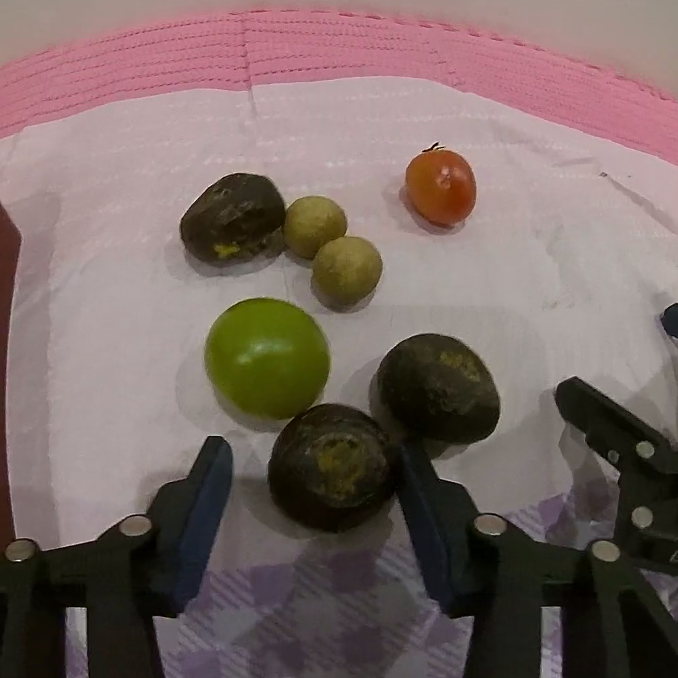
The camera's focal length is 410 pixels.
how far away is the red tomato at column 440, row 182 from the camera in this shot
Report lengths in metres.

0.16

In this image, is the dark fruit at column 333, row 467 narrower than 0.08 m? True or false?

true

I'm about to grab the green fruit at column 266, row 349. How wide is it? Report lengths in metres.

0.04

